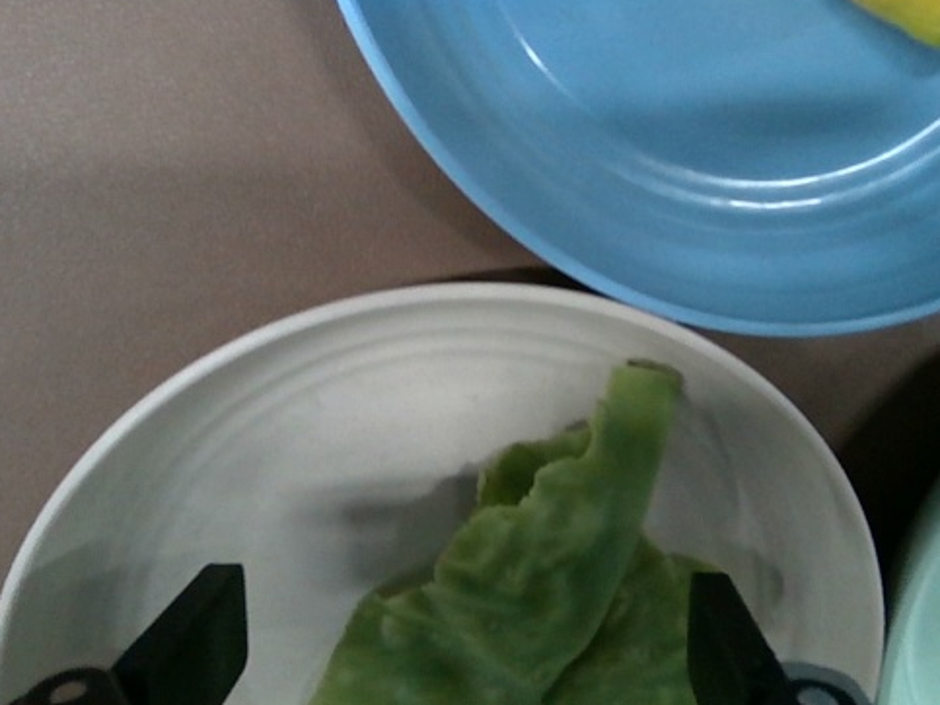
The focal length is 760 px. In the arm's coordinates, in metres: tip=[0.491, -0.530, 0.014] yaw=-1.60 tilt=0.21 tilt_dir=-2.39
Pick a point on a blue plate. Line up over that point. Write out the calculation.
Blue plate: at (608, 32)
Spot straight below the gripper: (468, 607)
Offset right in the image ~ 0.033 m
Offset up in the image ~ 0.120 m
Image right, in the arm's axes = (cos(yaw), sin(yaw)) = (cos(-1.60), sin(-1.60)) = (-0.029, -1.000)
Image up, in the arm's axes = (-sin(yaw), cos(yaw)) = (1.000, -0.029)
Move = offset right * image right + offset up * image up = 0.033 * (-0.029, -1.000) + 0.120 * (1.000, -0.029) = (0.119, -0.036) m
Target = tip + move = (0.491, -0.530) + (0.119, -0.036) = (0.610, -0.566) m
Length of the move = sqrt(0.119**2 + (-0.036)**2) = 0.124 m
Lined up to begin with (within 0.02 m)? 0.124 >= 0.02, so no
